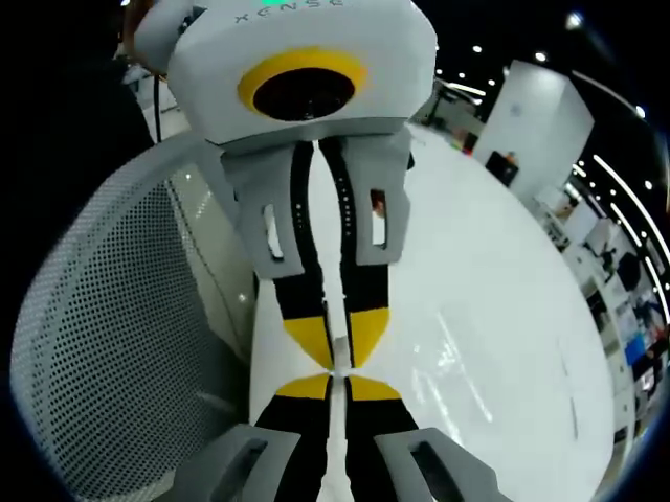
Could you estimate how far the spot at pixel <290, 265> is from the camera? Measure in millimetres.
approx. 108 mm
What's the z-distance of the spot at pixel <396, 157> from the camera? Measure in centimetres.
approx. 8.3 cm
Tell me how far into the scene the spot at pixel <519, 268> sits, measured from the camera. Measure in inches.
approx. 16.1 in
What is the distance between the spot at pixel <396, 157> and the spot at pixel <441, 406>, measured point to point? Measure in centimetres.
approx. 23.6 cm
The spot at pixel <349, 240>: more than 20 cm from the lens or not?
no
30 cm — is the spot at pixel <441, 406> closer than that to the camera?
yes
